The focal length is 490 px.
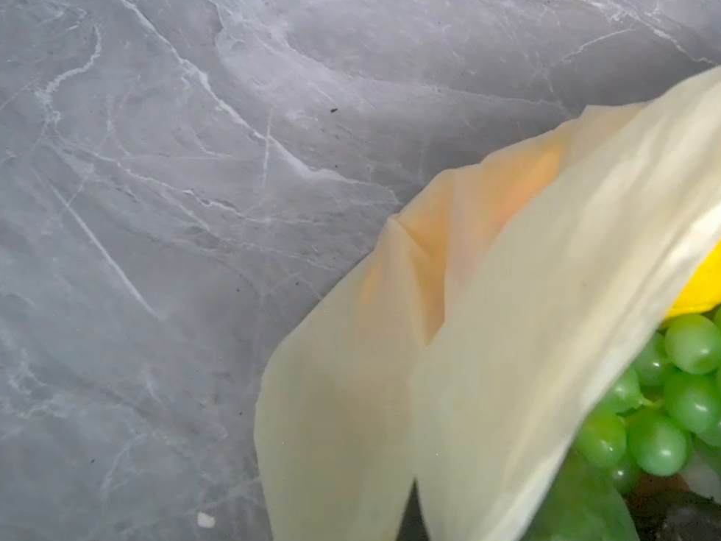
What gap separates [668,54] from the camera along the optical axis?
0.25 meters

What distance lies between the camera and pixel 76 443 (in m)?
0.18

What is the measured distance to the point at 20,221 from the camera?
210 mm

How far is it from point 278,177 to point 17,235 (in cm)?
9.3

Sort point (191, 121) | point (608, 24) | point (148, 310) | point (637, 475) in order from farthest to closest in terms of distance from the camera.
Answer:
point (608, 24)
point (191, 121)
point (148, 310)
point (637, 475)

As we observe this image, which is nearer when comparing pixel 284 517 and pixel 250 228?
pixel 284 517

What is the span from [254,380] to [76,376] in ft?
0.19

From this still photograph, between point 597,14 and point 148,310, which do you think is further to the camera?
point 597,14

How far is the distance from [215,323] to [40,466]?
61mm

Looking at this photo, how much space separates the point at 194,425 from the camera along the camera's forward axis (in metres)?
0.19

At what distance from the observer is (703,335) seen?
150mm

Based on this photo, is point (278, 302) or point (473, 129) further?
point (473, 129)

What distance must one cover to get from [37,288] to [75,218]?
2.6 centimetres

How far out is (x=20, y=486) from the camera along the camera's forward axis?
0.595 feet

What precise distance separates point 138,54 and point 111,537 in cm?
17.9

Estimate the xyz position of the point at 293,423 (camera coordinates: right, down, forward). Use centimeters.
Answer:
(-2.0, 4.7, 18.1)

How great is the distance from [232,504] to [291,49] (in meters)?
0.18

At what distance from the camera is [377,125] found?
226 mm

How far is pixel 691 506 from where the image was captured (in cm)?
14.2

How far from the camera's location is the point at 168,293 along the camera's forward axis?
201 mm

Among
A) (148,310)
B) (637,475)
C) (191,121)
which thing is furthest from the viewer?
(191,121)

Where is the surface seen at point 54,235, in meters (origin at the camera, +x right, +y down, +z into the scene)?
(-0.111, -0.014, 0.208)

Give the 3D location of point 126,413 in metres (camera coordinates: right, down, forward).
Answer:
(-0.074, 0.042, 0.188)
